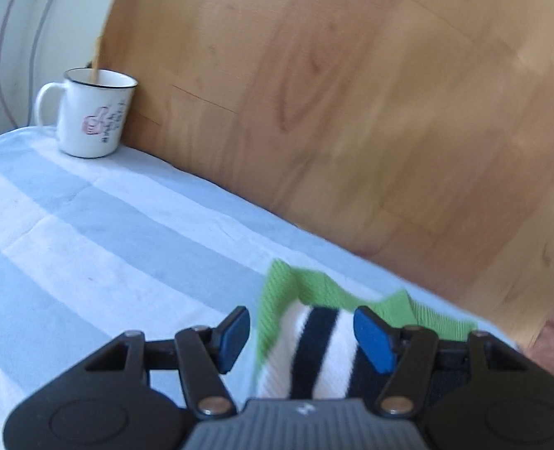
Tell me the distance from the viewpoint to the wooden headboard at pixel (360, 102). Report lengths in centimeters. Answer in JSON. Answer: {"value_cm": 27.0}
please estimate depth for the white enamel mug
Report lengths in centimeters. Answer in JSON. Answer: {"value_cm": 26.1}
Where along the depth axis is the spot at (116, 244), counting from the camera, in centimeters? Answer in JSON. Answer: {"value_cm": 21.1}
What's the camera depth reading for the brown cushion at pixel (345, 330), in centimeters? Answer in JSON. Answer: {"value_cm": null}
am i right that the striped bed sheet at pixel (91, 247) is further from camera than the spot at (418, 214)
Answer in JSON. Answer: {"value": false}
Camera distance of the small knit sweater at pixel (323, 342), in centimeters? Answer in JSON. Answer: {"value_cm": 18.9}
